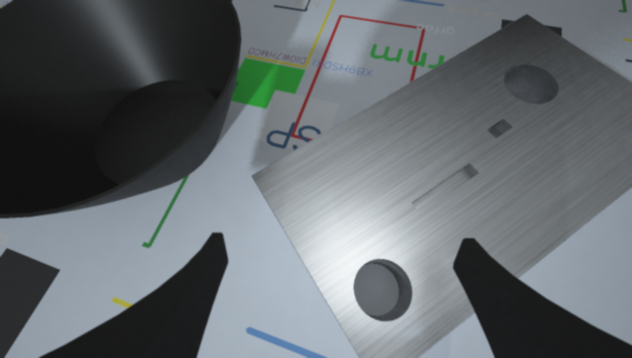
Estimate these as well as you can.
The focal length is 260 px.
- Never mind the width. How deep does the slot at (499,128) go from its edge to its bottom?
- Approx. 0.8 centimeters
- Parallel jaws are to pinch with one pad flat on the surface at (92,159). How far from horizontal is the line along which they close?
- Approx. 33 deg
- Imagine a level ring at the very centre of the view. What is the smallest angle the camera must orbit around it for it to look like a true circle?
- Approx. 23 deg
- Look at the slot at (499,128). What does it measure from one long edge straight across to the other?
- Approx. 0.7 centimeters
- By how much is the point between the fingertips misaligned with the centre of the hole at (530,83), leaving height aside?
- Approx. 14.7 centimeters
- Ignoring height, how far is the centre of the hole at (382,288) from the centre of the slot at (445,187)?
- Approx. 5.8 centimeters
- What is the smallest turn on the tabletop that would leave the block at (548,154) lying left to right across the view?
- Approx. 33 deg
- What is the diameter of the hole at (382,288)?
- Approx. 2.5 centimeters
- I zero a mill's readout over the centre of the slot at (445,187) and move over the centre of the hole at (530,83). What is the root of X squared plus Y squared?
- Approx. 8.6 centimeters
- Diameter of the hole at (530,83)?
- Approx. 2.9 centimeters
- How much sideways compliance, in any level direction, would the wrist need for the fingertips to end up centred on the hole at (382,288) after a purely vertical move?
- Approx. 2.3 centimeters
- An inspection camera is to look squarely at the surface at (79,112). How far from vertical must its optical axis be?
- Approx. 59 deg
